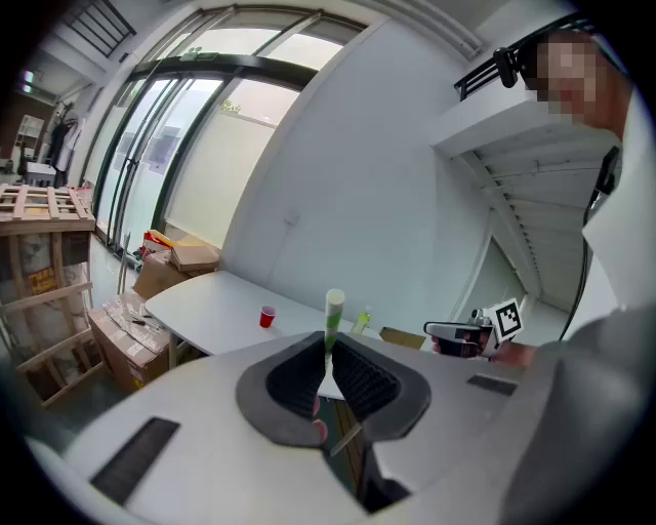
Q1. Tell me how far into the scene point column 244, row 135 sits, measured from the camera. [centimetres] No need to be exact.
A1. 105

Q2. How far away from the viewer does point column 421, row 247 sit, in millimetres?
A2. 1186

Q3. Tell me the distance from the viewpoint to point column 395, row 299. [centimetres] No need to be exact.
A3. 123

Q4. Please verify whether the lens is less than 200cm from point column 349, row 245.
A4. yep

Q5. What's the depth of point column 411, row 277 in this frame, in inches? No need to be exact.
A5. 48

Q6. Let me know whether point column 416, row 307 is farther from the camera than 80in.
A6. nope

